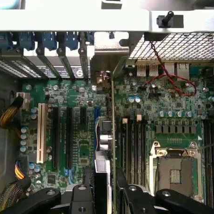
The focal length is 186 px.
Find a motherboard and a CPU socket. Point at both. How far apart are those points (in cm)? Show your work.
Motherboard: at (79, 94), depth ≈ 28.4 cm
CPU socket: at (173, 169), depth ≈ 27.0 cm
Difference across the image ≈ 17.8 cm
Depth difference = 28.4 - 27.0 = 1.4 cm
Distance = sqrt(difference across the image^2 + depth difference^2) = sqrt(17.8^2 + 1.4^2) = 17.9 cm
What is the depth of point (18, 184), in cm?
20.9
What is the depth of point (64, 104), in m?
0.283
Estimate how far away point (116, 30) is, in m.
0.135
